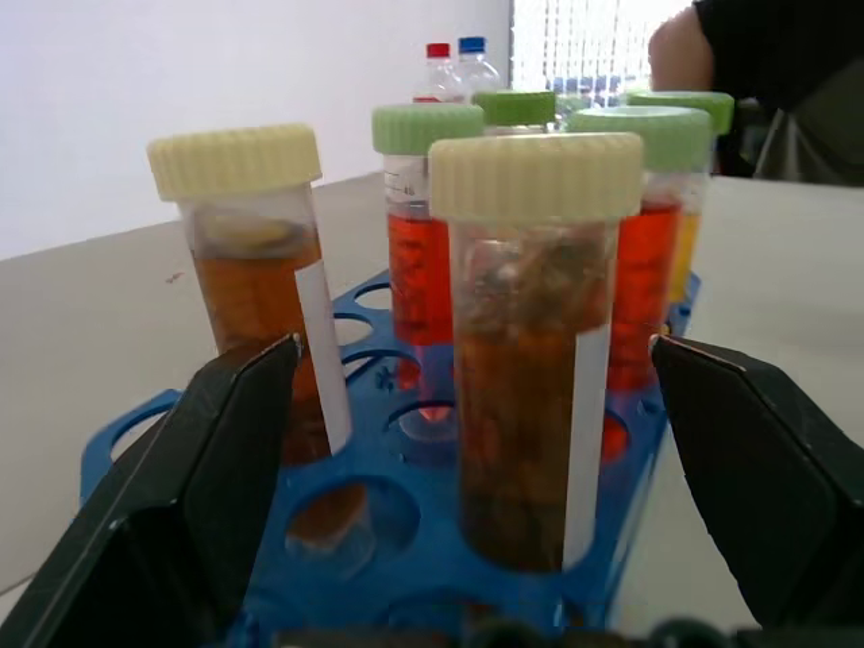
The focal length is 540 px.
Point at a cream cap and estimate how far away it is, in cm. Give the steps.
Location: (527, 178)
Opposite edges: (430, 183), (642, 177)
Span in pixels = sqrt((642 - 430)**2 + (183 - 177)**2) = 212 px
Real span ~ 3.4 cm
Depth = focal length * real span / span in pixels = 540 * 3.4 / 212 = 8.7 cm
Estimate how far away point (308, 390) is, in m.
0.128
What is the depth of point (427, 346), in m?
0.183
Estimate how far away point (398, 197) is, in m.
0.168
